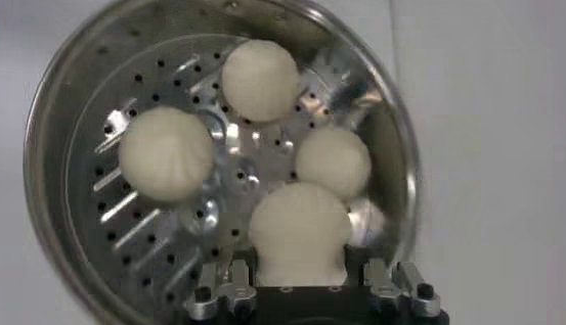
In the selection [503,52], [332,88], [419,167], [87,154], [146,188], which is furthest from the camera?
[503,52]

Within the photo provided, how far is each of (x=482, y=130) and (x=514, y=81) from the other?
0.071 meters

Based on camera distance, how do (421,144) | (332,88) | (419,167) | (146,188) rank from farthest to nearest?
(421,144) > (332,88) > (419,167) > (146,188)

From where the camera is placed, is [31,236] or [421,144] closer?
[31,236]

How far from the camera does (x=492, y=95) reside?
1.492 ft

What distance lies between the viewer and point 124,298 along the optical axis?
0.248 metres

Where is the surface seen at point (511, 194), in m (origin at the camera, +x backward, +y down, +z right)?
(-0.415, 0.040, 0.287)

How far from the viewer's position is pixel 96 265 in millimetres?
247

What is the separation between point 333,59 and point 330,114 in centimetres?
5.5

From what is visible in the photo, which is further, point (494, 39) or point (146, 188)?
point (494, 39)

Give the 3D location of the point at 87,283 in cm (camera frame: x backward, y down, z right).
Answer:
(-21.5, 7.9, -12.7)

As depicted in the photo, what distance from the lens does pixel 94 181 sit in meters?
0.269

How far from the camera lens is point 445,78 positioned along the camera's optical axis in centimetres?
53.0

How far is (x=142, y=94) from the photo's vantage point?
0.303m

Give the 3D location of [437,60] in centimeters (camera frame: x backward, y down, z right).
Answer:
(-54.9, -16.5, 25.1)

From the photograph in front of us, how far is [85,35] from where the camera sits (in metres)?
0.230

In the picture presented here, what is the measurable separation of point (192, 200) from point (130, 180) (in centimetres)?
6.4

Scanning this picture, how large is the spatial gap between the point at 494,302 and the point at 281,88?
382 mm

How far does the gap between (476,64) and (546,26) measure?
9.2 cm

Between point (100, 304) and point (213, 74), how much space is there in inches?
8.66

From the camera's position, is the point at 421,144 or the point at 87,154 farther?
the point at 421,144

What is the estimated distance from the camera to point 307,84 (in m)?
0.357

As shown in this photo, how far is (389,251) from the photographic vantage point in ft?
0.937
